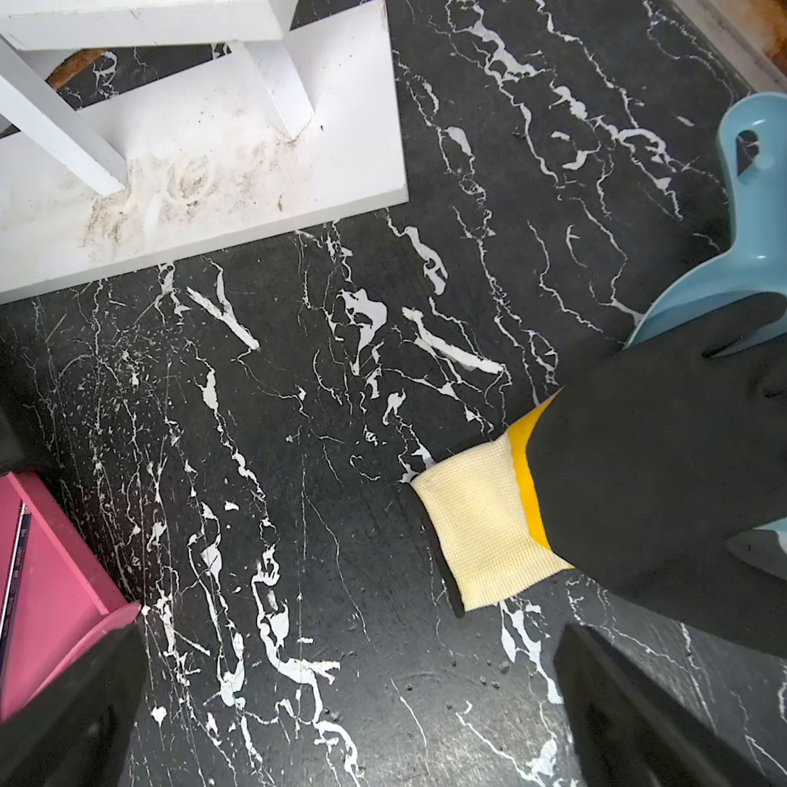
Prompt: How much left-right adjustment before the fingers are lined up with the light blue dustpan at (777, 272), in cm?
Response: right: 21.6

Prompt: How much left-right adjustment before the fingers are lined up with the white stand at (184, 169), in cm?
Response: left: 13.5

Prompt: In the eye-in-hand camera, how far vertically is the white stand at (184, 169) from the gripper's approach line, in cm?
Response: up: 8.4

